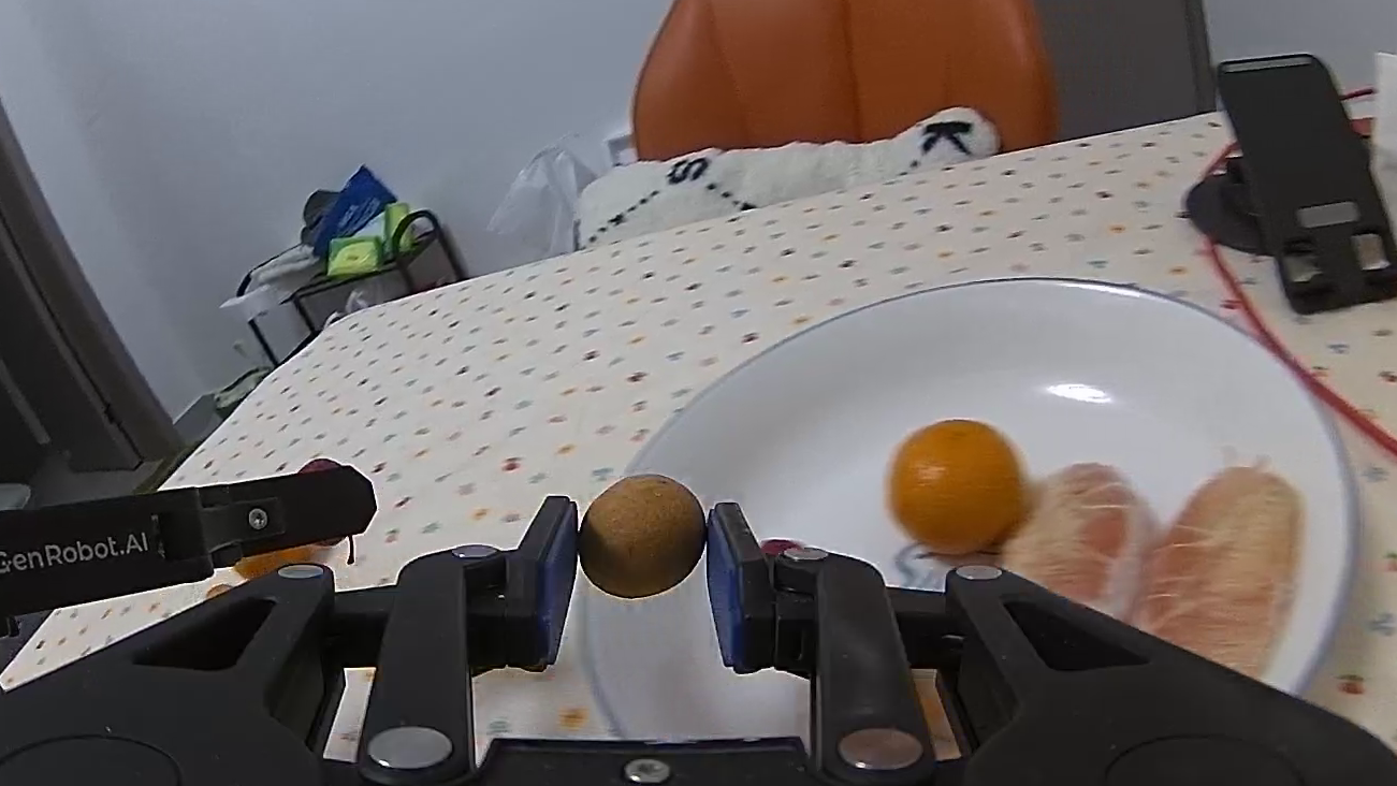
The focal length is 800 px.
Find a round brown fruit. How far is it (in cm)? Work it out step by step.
Location: (641, 536)
Edge pixels: (642, 476), (642, 598)
Span in the image = 598 − 476 = 122 px
True span ≈ 2.1 cm
Distance = focal length × true span ÷ span in the image = 800 × 2.1 ÷ 122 = 13.8 cm
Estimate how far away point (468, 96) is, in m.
1.827
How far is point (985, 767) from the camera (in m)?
0.052
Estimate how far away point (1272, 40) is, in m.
1.013
